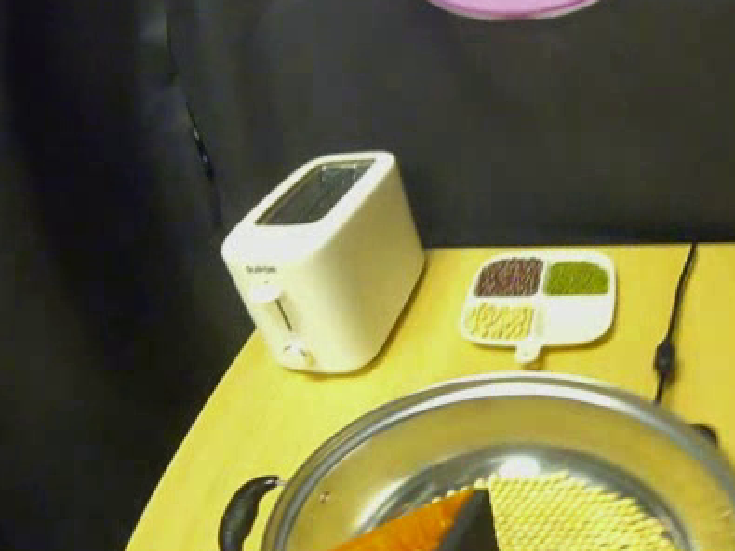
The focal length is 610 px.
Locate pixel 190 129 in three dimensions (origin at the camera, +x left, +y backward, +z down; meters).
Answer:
(0.260, -0.780, -0.210)

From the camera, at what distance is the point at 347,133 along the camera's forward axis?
693 mm

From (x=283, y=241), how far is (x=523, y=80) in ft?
0.965

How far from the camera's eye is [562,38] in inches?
20.11

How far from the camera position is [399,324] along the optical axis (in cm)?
64.0

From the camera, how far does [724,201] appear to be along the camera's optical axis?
0.535 m

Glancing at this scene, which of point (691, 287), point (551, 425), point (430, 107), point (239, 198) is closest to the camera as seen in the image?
point (551, 425)

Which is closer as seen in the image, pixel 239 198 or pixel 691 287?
pixel 691 287

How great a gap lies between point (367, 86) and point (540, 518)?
0.520 metres

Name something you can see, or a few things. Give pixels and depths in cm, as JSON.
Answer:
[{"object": "white toaster", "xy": [324, 259], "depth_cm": 53.3}, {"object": "divided dish", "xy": [540, 295], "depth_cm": 58.8}]

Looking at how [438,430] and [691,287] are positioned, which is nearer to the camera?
[438,430]

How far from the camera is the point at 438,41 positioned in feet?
1.880

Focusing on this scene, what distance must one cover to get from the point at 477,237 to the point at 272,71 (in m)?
0.339

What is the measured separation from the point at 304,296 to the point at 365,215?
0.109 meters

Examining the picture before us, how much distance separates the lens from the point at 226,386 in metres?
0.638

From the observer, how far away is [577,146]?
1.890 feet

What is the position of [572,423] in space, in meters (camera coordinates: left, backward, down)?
(-0.123, -0.348, 0.107)

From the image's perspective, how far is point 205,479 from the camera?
0.528 meters
